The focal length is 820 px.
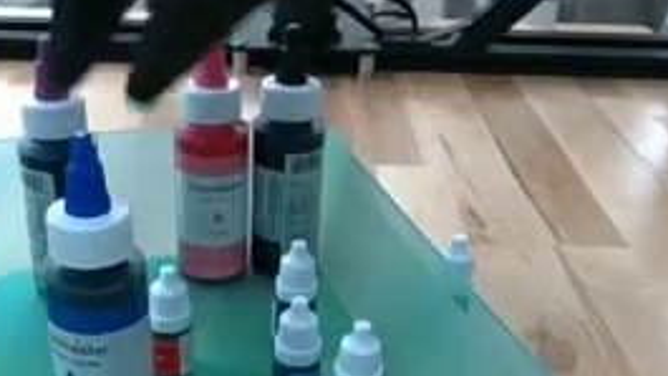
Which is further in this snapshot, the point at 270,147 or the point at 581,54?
the point at 581,54

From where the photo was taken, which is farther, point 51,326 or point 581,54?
point 581,54

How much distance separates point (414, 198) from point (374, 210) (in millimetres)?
156

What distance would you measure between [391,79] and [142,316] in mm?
484

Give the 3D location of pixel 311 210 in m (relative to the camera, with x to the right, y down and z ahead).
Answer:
(-0.012, 0.011, 0.392)

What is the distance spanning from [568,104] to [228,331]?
410 millimetres

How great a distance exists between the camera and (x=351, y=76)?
717mm

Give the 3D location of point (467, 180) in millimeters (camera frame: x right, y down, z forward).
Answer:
(83, -3, 530)

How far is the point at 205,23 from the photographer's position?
0.254 metres

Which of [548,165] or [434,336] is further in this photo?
[548,165]

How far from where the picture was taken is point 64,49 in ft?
0.843

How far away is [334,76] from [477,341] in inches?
18.27

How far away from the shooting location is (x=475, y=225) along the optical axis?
18.69 inches

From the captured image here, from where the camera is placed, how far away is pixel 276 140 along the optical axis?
14.81 inches

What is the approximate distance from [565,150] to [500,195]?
10.1 cm

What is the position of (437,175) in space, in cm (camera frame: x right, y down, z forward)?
(6.5, -0.7, 53.6)

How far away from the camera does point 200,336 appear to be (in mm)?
357

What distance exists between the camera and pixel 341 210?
387mm

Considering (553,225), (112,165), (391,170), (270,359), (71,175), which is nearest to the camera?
(71,175)

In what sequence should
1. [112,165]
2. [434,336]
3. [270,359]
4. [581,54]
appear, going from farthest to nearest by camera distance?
[581,54]
[112,165]
[270,359]
[434,336]

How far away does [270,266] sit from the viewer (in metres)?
0.401

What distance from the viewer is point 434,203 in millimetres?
496

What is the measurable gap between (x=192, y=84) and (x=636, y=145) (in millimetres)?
366
